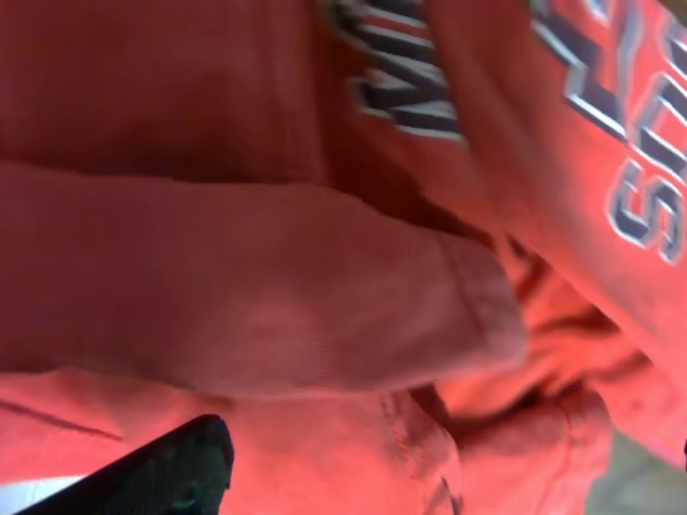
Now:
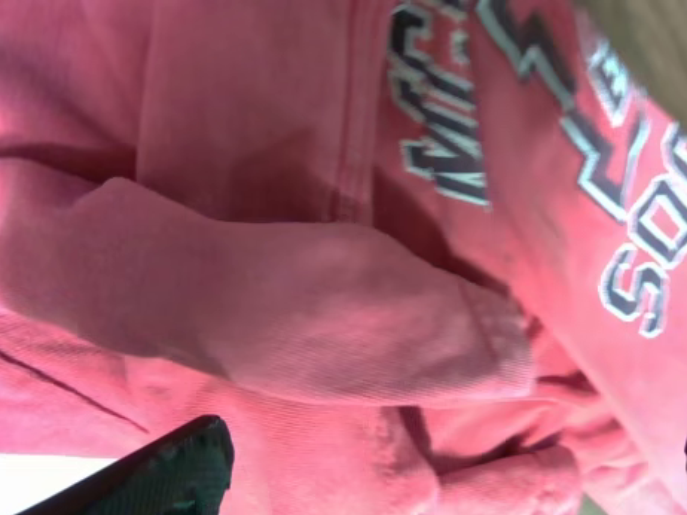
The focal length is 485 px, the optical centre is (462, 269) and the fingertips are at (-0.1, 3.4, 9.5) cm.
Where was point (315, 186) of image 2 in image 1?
[247, 141]
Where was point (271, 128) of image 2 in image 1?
[175, 78]
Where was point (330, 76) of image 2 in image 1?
[237, 5]
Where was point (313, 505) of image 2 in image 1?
[322, 494]
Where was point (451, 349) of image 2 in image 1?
[430, 324]
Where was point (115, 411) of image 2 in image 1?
[84, 426]
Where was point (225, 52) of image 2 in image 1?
out of view
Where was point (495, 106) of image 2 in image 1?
[452, 19]
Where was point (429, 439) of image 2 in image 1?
[442, 402]
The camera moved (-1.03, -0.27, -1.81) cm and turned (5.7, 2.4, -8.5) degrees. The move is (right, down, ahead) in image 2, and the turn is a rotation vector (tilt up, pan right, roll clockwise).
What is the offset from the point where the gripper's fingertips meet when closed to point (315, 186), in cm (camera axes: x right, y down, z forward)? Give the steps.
Match in image 1: (247, 141)
Lens distortion: small
With the camera's turn undone = (247, 141) rotated by (-5.7, -2.4, 8.5) degrees = (246, 158)
Parallax in x = 246 - 315 = -69 px
Pixels from centre = 246 - 462 = -216 px
Depth = (focal length * move right - pixels from centre * move ahead) / parallax = (485 * (-1.03) - (-216) * (-1.81)) / (-69) = (-499.55 - 390.96) / (-69) = -890.51 / (-69) = 12.9 cm
Right of the camera = (x - centre x) * depth / focal length = (315 - 462) * 12.9 / 485 = -3.9 cm
Down from the camera = (y - centre y) * depth / focal length = (186 - 269) * 12.9 / 485 = -2.2 cm
Offset = (right, down, depth) - fingertips = (-3.9, -2.2, 12.9) - (-0.1, 3.4, 9.5) = (-3.8, -5.6, 3.4) cm
Is that point where the fingertips would close? no
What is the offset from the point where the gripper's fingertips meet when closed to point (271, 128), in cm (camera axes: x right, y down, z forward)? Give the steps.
Match in image 1: (175, 78)
Lens distortion: small
With the camera's turn undone = (175, 78) rotated by (-5.7, -2.4, 8.5) degrees = (186, 87)
Parallax in x = 186 - 271 = -85 px
Pixels from centre = 186 - 462 = -276 px
Depth = (focal length * move right - pixels from centre * move ahead) / parallax = (485 * (-1.03) - (-276) * (-1.81)) / (-85) = (-499.55 - 499.56) / (-85) = -999.11 / (-85) = 11.8 cm
Right of the camera = (x - centre x) * depth / focal length = (271 - 462) * 11.8 / 485 = -4.6 cm
Down from the camera = (y - centre y) * depth / focal length = (128 - 269) * 11.8 / 485 = -3.4 cm
Offset = (right, down, depth) - fingertips = (-4.6, -3.4, 11.8) - (-0.1, 3.4, 9.5) = (-4.5, -6.8, 2.3) cm
Is that point where the fingertips would close? no
